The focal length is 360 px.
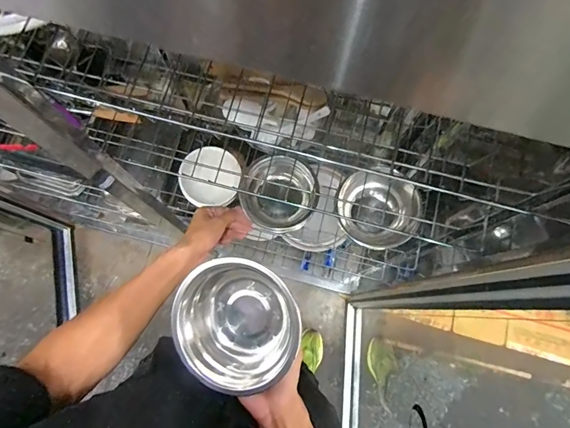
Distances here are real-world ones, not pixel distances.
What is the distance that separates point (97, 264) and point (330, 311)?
0.97m

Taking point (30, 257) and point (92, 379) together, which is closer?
point (92, 379)

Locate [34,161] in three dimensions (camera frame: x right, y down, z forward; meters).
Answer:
(-0.632, -0.132, 0.913)

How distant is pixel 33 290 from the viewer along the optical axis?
1466 millimetres

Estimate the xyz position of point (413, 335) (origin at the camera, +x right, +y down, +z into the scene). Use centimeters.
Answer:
(49.5, 46.4, 138.7)

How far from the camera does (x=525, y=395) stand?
1.35 metres

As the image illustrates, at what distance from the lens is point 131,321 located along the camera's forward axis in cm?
49.0

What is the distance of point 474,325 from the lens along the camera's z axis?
138.3 cm

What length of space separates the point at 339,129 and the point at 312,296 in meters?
0.85

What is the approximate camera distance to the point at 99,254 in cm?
148.0

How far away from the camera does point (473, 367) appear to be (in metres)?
1.38

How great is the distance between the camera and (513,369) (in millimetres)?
1380

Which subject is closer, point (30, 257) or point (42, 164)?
point (42, 164)

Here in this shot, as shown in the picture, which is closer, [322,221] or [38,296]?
[322,221]

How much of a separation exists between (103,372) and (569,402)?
5.340 ft

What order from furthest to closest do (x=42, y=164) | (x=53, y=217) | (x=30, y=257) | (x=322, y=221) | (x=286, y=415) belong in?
(x=30, y=257), (x=53, y=217), (x=42, y=164), (x=322, y=221), (x=286, y=415)

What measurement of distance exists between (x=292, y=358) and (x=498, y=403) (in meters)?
1.35

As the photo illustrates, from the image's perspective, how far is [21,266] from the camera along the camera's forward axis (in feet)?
4.71

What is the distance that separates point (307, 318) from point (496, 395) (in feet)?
2.48

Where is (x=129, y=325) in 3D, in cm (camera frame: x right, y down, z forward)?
(-20.9, 15.0, 48.7)

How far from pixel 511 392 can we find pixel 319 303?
0.78 metres

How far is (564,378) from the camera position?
1.34 meters

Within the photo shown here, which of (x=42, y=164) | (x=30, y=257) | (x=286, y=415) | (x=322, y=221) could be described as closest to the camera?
(x=286, y=415)
